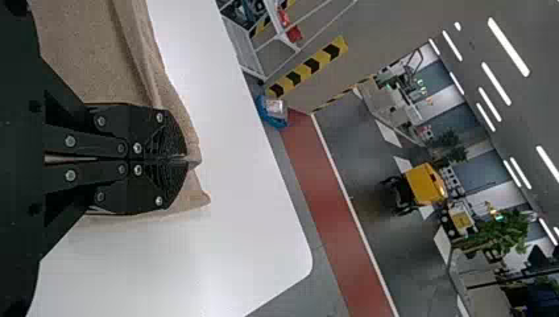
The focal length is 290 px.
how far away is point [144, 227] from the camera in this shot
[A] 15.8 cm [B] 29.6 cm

[B] 29.6 cm

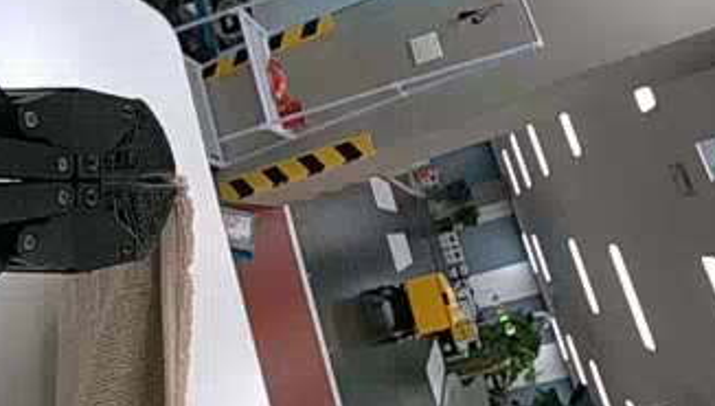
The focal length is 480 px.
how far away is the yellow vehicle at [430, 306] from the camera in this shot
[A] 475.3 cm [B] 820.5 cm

[A] 475.3 cm

